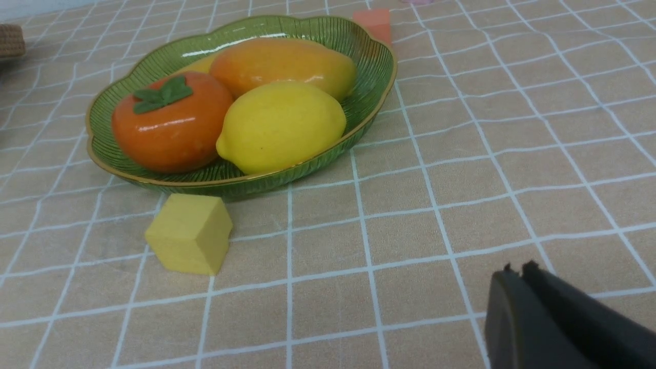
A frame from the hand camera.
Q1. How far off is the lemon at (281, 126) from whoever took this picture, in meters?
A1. The lemon at (281, 126) sits about 0.284 m away.

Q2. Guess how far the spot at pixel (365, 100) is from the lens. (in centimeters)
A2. Its depth is about 36.4 cm.

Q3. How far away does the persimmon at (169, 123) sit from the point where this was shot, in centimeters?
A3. 30.9 cm.

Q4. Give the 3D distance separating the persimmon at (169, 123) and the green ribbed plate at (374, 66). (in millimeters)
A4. Close to 167 mm.

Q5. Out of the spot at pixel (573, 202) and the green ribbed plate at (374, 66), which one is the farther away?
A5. The green ribbed plate at (374, 66) is more distant.

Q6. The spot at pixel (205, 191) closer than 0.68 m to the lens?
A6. Yes

